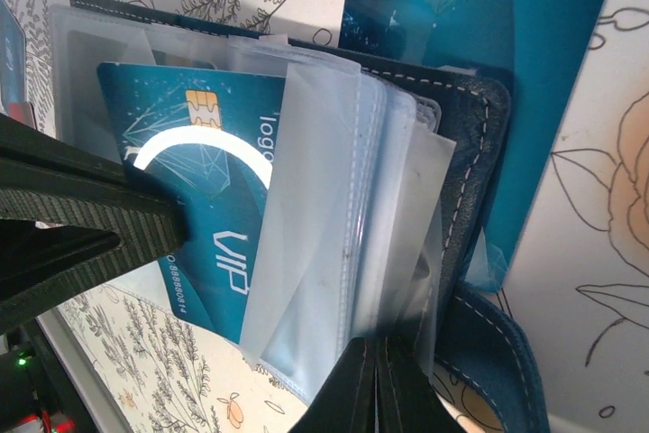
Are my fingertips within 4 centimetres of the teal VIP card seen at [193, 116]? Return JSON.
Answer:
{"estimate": false}
